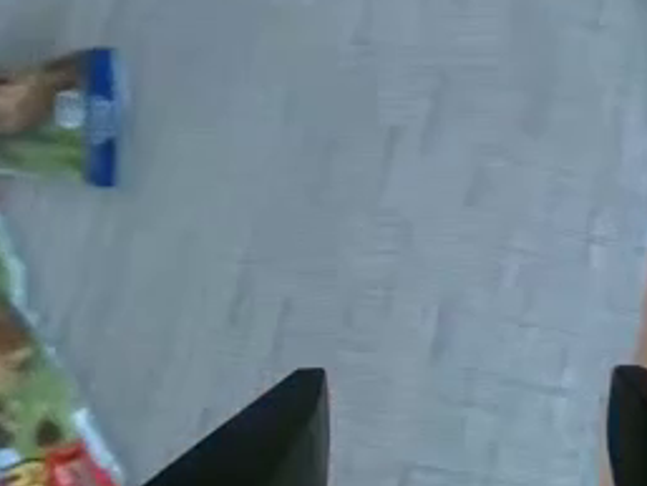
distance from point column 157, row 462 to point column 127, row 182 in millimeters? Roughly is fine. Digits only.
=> 89
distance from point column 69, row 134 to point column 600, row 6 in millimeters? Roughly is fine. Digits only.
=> 187
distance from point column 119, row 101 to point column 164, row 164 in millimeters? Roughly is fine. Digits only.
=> 24
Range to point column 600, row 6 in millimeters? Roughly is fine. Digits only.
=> 289
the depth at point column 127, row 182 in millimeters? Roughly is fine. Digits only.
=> 264
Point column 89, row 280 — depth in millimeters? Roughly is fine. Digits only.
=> 260
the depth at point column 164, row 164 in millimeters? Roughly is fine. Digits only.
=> 266
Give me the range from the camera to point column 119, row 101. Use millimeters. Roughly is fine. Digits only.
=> 257
